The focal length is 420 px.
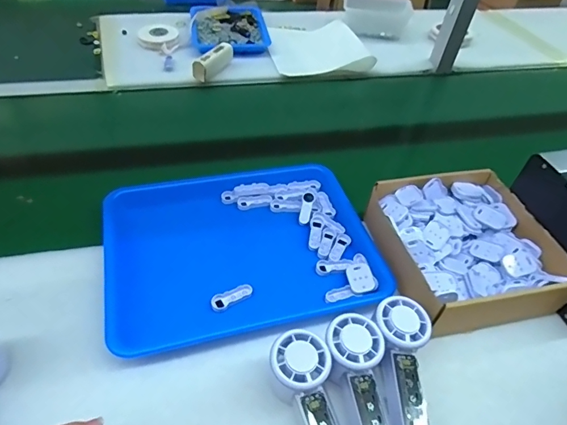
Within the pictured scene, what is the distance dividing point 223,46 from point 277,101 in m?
0.16

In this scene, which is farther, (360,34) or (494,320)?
(360,34)

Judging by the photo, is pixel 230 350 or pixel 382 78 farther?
pixel 382 78

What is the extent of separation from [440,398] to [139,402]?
310mm

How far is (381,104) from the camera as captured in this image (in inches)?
40.09

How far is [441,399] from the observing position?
44.7cm

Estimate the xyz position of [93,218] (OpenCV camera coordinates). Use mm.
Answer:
(-306, 10, 663)

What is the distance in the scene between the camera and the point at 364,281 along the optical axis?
0.52 m

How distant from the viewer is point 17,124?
2.764 ft

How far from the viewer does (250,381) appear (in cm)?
44.6

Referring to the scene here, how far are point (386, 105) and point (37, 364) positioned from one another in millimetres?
888

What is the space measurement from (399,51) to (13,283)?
0.92m

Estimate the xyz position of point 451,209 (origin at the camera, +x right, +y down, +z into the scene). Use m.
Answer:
(0.228, -0.005, 0.580)

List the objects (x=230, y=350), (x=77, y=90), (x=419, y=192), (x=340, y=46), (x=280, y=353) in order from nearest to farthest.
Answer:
1. (x=280, y=353)
2. (x=230, y=350)
3. (x=419, y=192)
4. (x=77, y=90)
5. (x=340, y=46)

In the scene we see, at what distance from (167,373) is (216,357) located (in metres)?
0.05

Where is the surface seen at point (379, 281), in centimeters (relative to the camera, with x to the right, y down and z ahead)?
(11.8, 8.4, 52.3)

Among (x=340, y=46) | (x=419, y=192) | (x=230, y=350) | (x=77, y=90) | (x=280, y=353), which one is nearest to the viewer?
(x=280, y=353)

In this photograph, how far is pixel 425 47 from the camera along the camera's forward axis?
3.455 feet

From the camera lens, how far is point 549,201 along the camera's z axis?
0.53 m

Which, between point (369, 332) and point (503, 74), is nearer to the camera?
point (369, 332)

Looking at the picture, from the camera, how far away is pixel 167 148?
2.378ft

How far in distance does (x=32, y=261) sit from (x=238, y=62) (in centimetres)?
58.0

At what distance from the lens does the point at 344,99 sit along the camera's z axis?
970 millimetres
